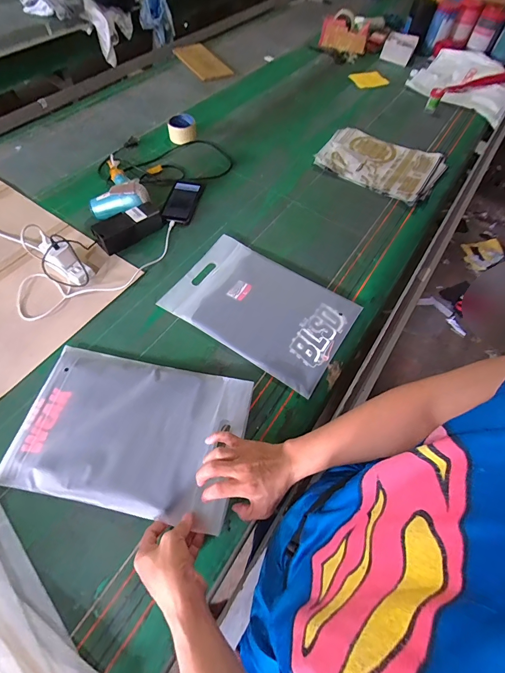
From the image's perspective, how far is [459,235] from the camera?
203.8 centimetres

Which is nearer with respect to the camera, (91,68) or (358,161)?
(358,161)

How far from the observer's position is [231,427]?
58.5 centimetres

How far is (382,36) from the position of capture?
136.9 cm

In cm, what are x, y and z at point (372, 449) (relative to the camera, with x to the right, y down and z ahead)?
(16.7, 15.7, 48.1)

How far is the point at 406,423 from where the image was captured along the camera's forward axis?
1.498 feet

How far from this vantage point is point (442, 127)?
3.906 feet

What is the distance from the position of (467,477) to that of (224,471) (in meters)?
0.319

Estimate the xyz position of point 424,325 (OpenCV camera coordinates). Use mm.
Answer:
(856, -58, 1697)

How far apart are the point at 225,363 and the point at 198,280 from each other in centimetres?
21.3

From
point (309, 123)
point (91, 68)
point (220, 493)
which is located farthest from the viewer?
point (91, 68)

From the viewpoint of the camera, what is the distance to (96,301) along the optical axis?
2.312 feet

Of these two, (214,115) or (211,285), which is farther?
(214,115)

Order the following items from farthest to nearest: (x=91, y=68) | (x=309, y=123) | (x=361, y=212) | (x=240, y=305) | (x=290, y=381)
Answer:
1. (x=91, y=68)
2. (x=309, y=123)
3. (x=361, y=212)
4. (x=240, y=305)
5. (x=290, y=381)

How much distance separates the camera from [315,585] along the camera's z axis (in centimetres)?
36.3

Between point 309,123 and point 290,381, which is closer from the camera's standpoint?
point 290,381

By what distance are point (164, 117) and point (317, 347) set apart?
92.9 cm

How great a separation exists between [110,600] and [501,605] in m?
0.493

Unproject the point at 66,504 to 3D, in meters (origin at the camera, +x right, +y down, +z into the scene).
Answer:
(-0.283, 0.255, 0.525)

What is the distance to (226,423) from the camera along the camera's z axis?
1.901ft

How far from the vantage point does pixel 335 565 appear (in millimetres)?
355

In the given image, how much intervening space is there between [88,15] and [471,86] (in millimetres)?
1630

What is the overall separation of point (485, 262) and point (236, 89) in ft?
5.383
